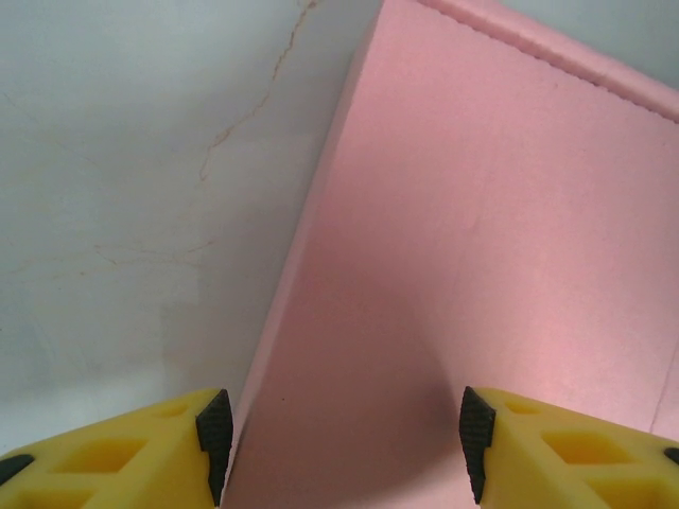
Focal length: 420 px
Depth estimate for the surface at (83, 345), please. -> 0.118 m.
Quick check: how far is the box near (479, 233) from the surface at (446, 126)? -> 0.025 m.
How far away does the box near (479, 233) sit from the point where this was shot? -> 0.094 m.
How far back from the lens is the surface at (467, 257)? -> 0.093 m.
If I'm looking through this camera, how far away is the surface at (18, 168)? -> 0.114 m.
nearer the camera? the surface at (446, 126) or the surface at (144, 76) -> The surface at (446, 126).
